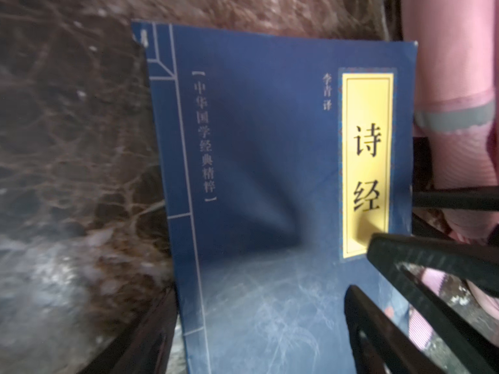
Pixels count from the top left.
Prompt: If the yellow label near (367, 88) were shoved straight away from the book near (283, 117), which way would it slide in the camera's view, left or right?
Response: right

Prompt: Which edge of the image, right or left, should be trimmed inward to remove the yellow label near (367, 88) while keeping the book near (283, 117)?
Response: right

